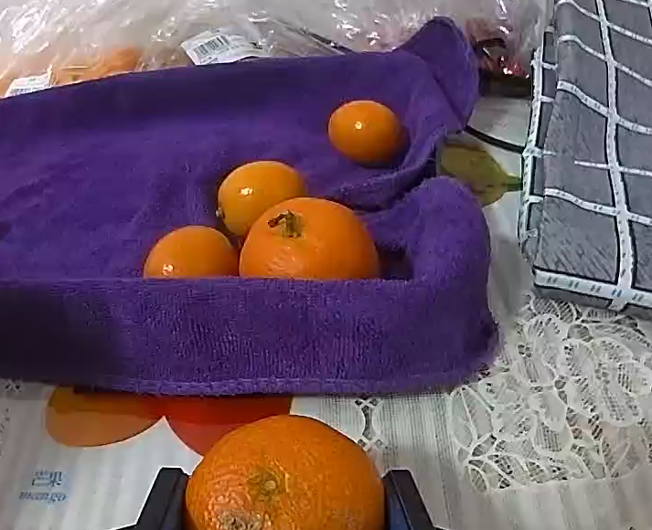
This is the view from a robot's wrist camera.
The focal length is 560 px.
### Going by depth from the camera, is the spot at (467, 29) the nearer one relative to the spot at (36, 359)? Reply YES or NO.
NO

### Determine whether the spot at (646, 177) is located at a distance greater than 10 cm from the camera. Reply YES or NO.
YES

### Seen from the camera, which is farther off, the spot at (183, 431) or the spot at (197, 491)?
the spot at (183, 431)

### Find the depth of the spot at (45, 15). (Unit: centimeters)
40.0 cm

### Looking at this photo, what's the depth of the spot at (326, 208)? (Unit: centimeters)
16.9 cm

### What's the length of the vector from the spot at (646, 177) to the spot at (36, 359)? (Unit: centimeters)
25.1 cm

